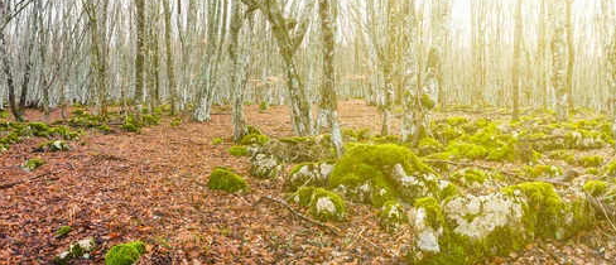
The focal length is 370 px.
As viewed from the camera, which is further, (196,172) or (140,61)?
(140,61)

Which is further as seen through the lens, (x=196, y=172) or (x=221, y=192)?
(x=196, y=172)

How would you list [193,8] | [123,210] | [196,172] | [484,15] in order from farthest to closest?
[484,15] > [193,8] > [196,172] > [123,210]

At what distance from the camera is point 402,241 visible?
433cm

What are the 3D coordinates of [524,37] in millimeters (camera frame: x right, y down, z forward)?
(15126, -6665, 25895)

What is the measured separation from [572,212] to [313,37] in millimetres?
13682

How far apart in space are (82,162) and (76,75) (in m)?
23.7

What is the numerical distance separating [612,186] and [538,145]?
4806 millimetres

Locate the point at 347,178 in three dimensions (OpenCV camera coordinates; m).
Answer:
(0.60, 0.69, 5.59)

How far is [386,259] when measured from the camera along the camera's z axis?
4019 mm

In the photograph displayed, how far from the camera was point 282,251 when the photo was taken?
4.21 m

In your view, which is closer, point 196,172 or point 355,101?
point 196,172

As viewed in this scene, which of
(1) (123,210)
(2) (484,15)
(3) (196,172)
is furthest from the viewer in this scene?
(2) (484,15)

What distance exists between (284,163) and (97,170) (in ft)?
11.2

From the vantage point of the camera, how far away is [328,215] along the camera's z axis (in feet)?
16.1

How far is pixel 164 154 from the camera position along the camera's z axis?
28.2 ft

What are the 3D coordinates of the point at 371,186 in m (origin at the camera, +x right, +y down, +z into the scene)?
(0.93, 0.78, 5.46)

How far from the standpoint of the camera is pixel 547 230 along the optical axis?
432 cm

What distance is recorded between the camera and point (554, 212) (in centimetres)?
430

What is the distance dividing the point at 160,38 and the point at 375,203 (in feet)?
107

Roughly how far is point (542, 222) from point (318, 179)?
9.92ft

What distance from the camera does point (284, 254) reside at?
4.17m

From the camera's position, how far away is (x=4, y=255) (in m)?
3.58
